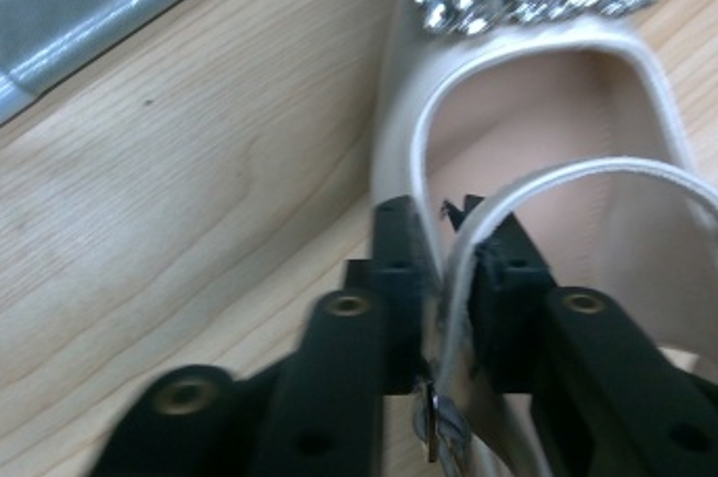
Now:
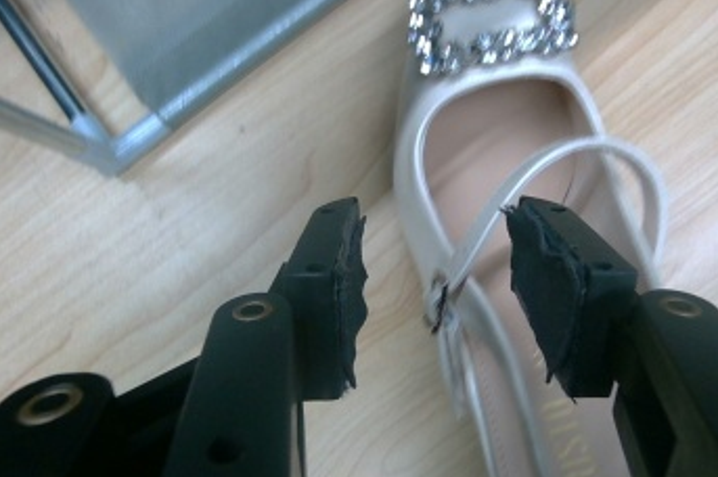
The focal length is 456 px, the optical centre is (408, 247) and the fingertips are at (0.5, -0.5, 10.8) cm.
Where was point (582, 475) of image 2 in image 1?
out of view
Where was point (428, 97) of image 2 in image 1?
[434, 67]
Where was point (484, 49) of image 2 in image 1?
out of view
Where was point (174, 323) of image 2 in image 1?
[46, 383]
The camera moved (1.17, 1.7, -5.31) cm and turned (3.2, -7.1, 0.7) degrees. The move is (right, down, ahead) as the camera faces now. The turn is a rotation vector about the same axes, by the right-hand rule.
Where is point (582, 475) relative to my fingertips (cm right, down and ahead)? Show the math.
Match in image 1: out of view, so can't triangulate
Estimated depth ≈ 18.8 cm
Right of the camera ≈ 7.3 cm
Down from the camera ≈ 9.5 cm
Offset = (right, down, depth) - fingertips = (7.3, 9.5, 18.8) - (0.5, -0.5, 10.8) = (6.8, 10.0, 8.0) cm
Between the fingers? no
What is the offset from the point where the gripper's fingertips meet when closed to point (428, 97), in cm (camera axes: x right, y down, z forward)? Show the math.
Match in image 1: (434, 67)
Lens distortion: small
With the camera's turn undone = (434, 67) rotated by (-3.2, 7.1, -0.7) degrees = (488, 93)
Parallax in x = 488 - 428 = 60 px
Pixels from centre = 488 - 408 = 80 px
Depth = (focal length × move right - pixels from centre × move ahead) / parallax = (456 × 1.17 - 80 × (-5.31)) / 60 = (533.52 - (-424.8)) / 60 = 958.32 / 60 = 16.0 cm
Right of the camera = (x - centre x) × depth / focal length = (428 - 408) × 16.0 / 456 = 0.7 cm
Down from the camera = (y - centre y) × depth / focal length = (97 - 247) × 16.0 / 456 = -5.3 cm
Offset = (right, down, depth) - fingertips = (0.7, -5.3, 16.0) - (0.5, -0.5, 10.8) = (0.2, -4.8, 5.2) cm
Between the fingers? no
